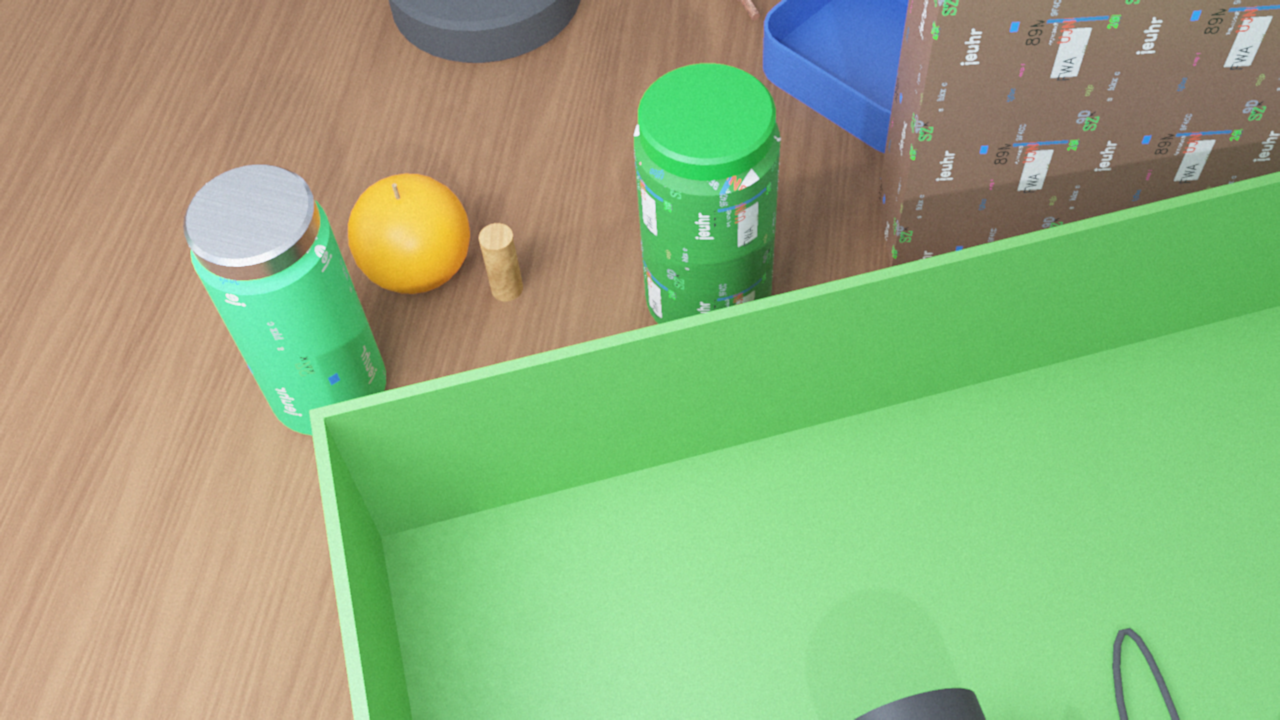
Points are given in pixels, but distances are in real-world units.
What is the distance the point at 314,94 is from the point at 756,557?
421 millimetres

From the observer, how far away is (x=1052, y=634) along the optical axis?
616 mm

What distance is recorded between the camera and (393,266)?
70.5cm

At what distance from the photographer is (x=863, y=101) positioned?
76.8 centimetres

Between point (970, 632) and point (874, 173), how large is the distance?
0.288 m

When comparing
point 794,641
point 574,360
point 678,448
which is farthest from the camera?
point 678,448

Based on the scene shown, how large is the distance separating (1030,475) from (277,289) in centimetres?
37.6

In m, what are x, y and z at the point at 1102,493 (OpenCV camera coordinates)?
(0.230, 0.066, 0.654)

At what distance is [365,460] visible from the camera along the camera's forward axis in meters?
0.599

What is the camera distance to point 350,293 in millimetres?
638

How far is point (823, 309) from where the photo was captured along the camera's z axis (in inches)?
23.44

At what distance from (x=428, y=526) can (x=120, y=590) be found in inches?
6.10

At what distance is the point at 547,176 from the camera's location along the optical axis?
2.591ft

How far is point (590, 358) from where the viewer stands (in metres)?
0.579

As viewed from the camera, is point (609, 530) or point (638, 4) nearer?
point (609, 530)

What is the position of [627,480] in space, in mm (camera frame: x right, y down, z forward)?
(-6, 61, 671)

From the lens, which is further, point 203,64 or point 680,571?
point 203,64
